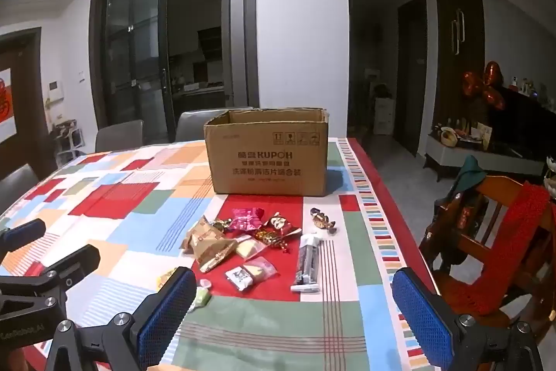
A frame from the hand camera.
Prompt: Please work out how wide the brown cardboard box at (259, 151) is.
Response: 9.0 inches

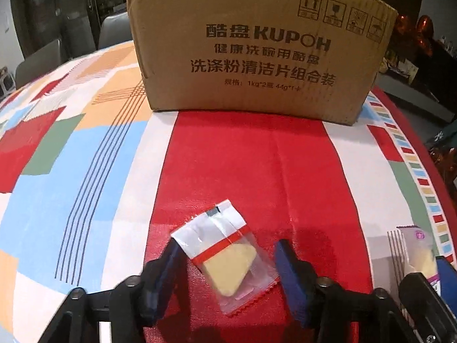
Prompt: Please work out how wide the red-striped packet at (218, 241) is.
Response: 1.5 inches

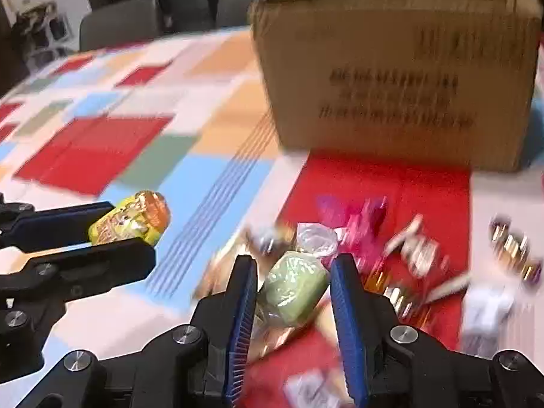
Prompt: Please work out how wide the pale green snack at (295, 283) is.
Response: 0.8 inches

